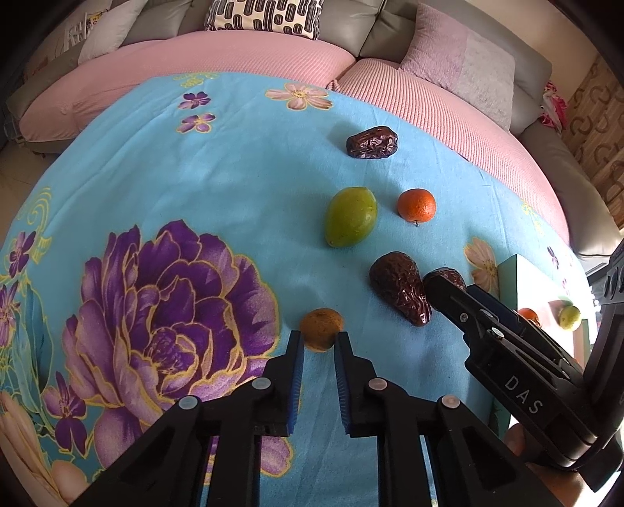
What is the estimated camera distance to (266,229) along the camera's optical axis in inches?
6.50

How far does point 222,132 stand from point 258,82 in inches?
5.37

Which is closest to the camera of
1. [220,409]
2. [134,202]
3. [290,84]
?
[220,409]

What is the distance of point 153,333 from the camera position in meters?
0.117

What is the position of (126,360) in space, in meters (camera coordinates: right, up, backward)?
(-0.116, -0.052, -0.106)

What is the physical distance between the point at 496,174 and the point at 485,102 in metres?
0.363

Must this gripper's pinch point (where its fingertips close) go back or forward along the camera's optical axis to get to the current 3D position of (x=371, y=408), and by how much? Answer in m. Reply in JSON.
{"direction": "back", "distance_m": 0.060}

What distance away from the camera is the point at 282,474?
10.3 centimetres

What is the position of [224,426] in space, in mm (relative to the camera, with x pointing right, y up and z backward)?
(-27, -45, -57)

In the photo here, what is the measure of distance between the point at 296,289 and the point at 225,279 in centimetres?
4.6

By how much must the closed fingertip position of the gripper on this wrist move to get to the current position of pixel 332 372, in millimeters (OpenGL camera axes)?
(10, -24, -5)

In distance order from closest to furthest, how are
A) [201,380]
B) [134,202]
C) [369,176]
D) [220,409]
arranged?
[220,409] → [201,380] → [134,202] → [369,176]

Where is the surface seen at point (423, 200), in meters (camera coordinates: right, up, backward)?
(0.089, 0.062, -0.178)

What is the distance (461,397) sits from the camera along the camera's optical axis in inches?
5.71

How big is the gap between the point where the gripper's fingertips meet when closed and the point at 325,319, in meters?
0.012

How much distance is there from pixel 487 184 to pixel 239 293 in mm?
367

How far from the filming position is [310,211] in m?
0.180

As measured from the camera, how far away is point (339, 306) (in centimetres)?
15.4

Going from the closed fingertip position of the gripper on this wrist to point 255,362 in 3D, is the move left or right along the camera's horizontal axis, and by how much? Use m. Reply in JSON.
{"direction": "left", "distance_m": 0.035}

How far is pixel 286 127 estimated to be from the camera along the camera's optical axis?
216mm

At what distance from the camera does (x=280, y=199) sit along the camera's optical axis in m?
0.179

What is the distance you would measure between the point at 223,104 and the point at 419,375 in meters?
0.333

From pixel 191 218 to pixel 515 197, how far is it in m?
0.472

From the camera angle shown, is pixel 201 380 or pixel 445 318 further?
pixel 445 318

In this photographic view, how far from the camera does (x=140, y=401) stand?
0.099 m

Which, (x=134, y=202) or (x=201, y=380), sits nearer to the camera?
(x=201, y=380)

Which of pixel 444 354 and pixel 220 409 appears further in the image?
pixel 444 354
